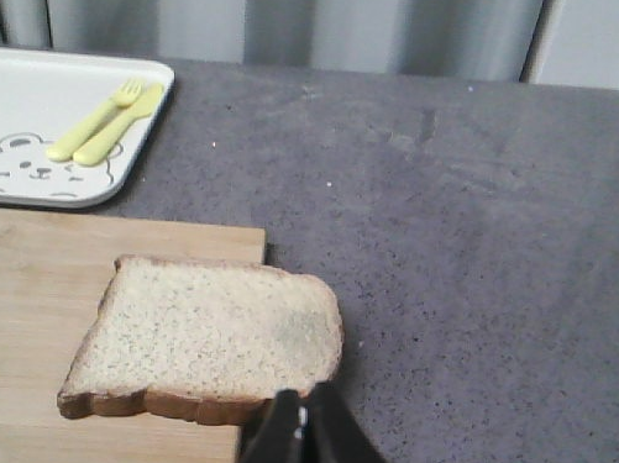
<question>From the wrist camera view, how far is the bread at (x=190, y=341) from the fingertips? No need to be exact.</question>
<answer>22 cm</answer>
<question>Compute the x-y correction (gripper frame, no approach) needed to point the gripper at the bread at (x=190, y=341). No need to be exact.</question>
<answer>6 cm left, 8 cm down</answer>
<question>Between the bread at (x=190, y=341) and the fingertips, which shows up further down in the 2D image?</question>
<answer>the fingertips</answer>
